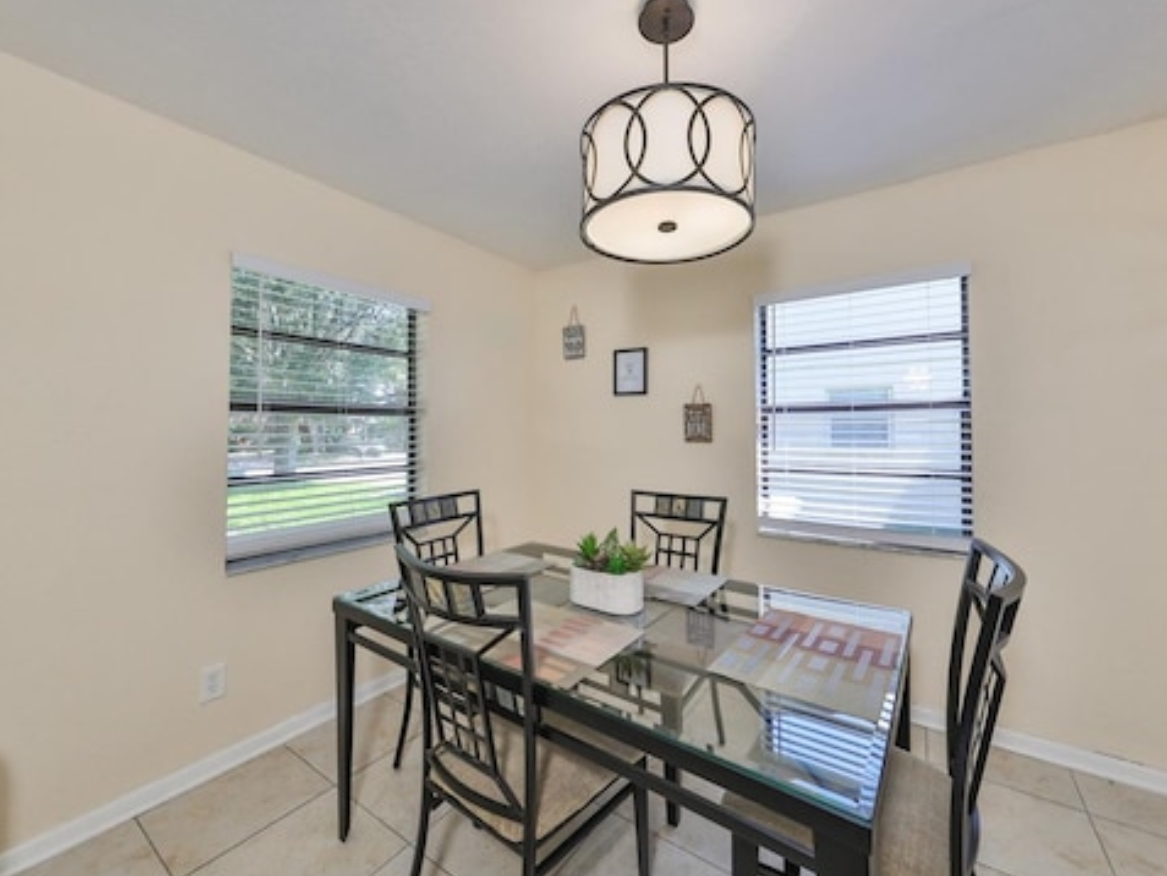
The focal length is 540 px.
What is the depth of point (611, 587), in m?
1.65
